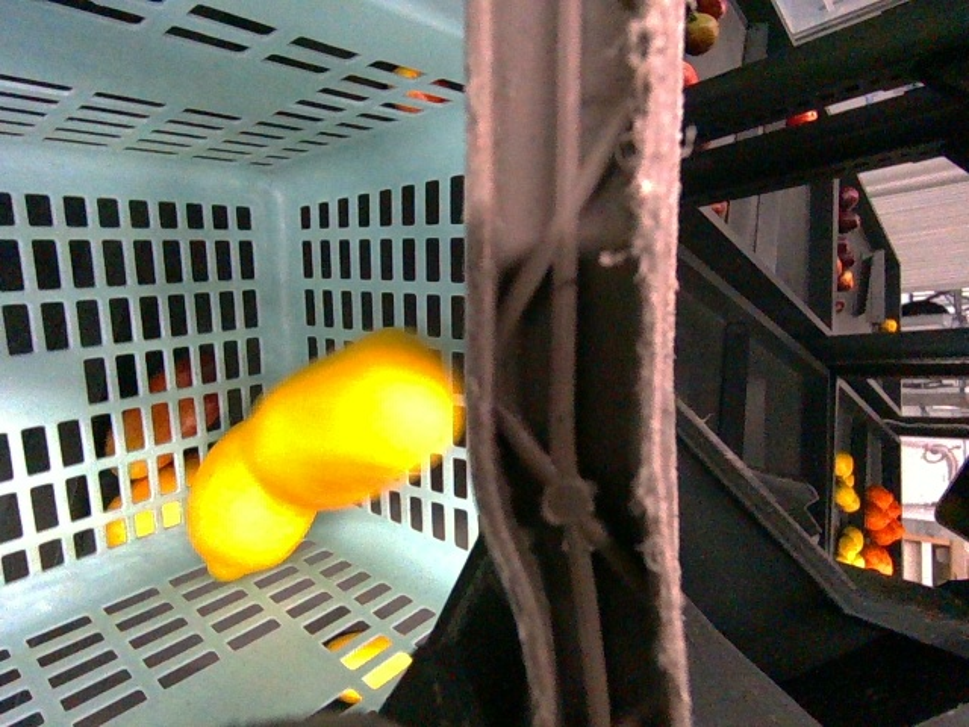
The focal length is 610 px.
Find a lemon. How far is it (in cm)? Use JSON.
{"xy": [244, 530], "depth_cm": 27.2}
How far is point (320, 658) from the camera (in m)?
0.249
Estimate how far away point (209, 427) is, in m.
0.314
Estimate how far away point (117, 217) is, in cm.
27.4
